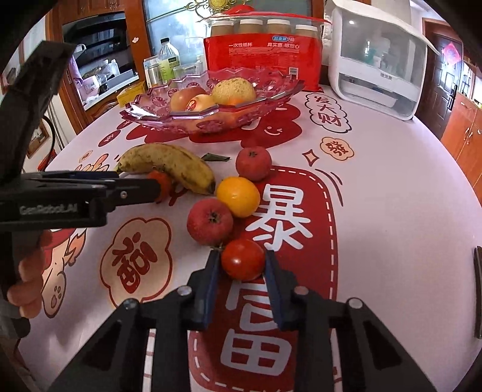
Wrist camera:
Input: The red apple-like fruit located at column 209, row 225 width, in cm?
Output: around 3.4 centimetres
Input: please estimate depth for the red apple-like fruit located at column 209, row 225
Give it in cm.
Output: around 12.3 centimetres
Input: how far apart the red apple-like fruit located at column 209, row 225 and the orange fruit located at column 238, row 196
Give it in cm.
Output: around 3.2 centimetres
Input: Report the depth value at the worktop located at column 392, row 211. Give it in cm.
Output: around 14.8 centimetres
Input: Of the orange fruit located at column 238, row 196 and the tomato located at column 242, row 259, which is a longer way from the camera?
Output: the orange fruit
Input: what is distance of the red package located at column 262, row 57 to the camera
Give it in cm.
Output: around 32.6 centimetres
